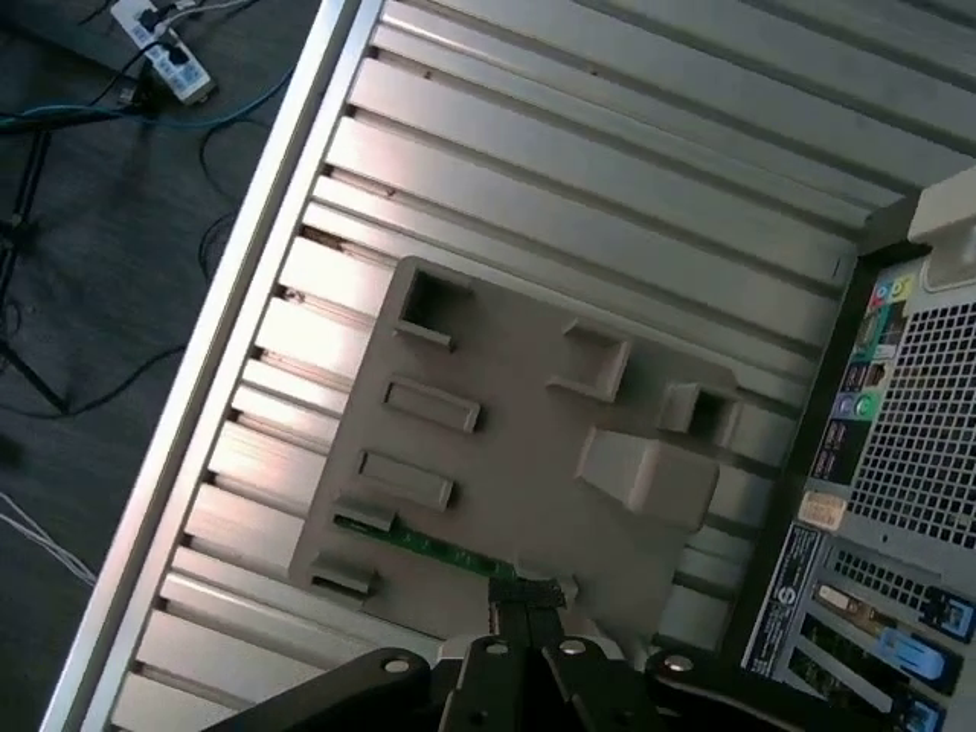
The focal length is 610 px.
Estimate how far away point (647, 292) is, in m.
0.37
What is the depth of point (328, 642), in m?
0.36
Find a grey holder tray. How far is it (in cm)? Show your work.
Pixel: (499, 410)
Edges: (343, 417), (685, 539)
Size in pixels = sqrt((685 - 343)**2 + (539 - 417)**2) = 363 px
Real size ~ 21.6 cm
Distance from the camera = focal length * real size / size in pixels = 610 * 21.6 / 363 = 36.3 cm
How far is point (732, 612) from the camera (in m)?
0.36
